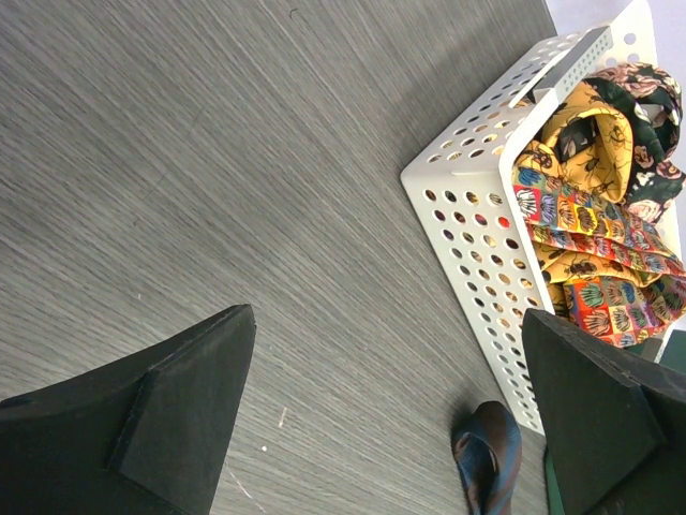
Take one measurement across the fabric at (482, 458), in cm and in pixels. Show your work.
True size ≈ 5.0 cm
Opposite edges: (455, 458), (521, 458)
Size in pixels = 521 - 455 = 66 px
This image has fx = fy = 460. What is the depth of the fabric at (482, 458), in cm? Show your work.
Distance from the camera = focal length · true size / size in pixels = 460 · 5.0 / 66 = 34.8 cm
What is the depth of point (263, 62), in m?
0.219
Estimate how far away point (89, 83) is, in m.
0.173
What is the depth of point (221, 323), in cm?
12.5
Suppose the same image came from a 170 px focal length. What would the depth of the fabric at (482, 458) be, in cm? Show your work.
Distance from the camera = focal length · true size / size in pixels = 170 · 5.0 / 66 = 12.9 cm
